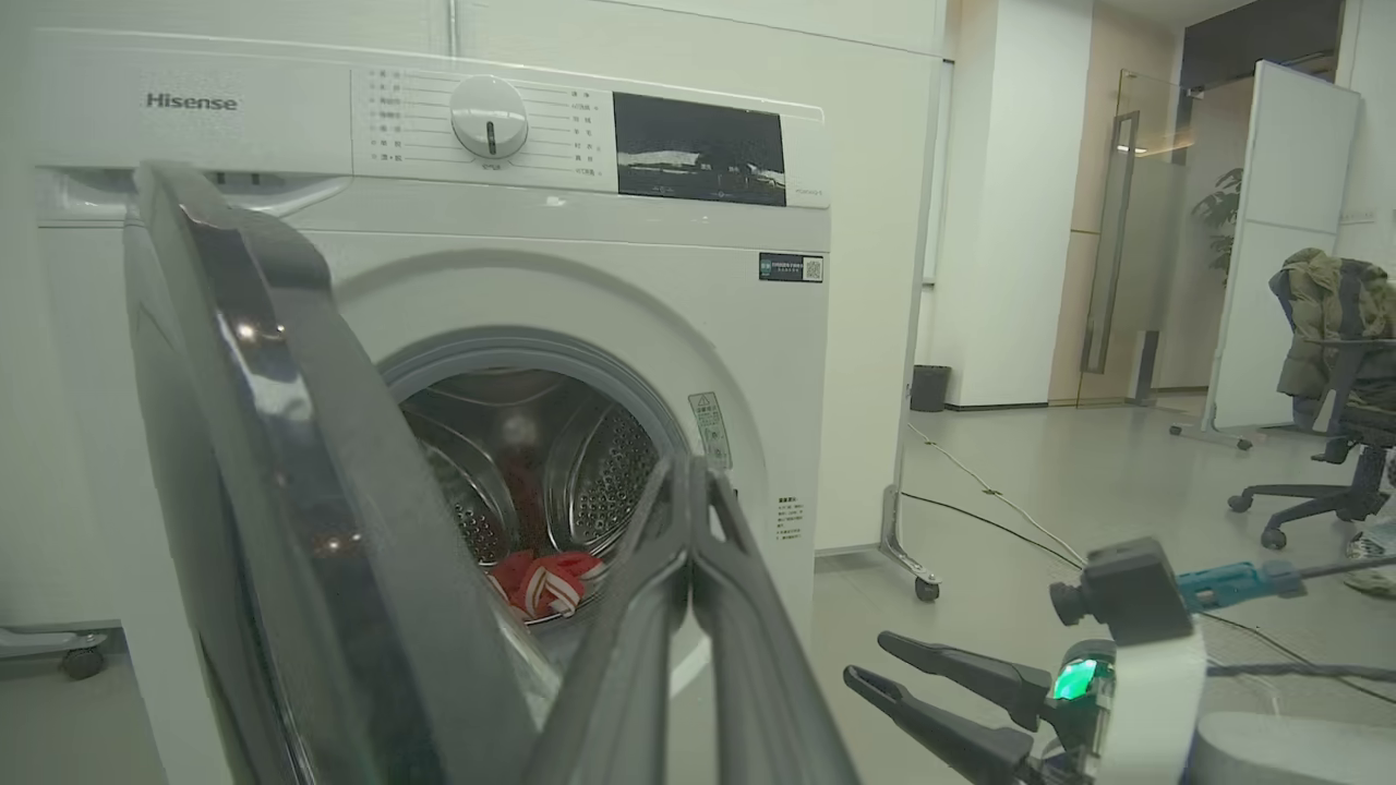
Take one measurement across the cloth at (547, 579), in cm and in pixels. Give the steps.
Actual size ≈ 6.3 cm
Edges: (547, 556), (547, 615)
Size in pixels = 615 - 556 = 59 px
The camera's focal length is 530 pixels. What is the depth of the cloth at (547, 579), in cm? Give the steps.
Depth = focal length × actual size / size in pixels = 530 × 6.3 / 59 = 56.6 cm
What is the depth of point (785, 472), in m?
0.512
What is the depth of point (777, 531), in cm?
52.4
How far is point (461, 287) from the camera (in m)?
0.375
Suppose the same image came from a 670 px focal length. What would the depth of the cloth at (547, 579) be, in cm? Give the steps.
Depth = focal length × actual size / size in pixels = 670 × 6.3 / 59 = 71.5 cm
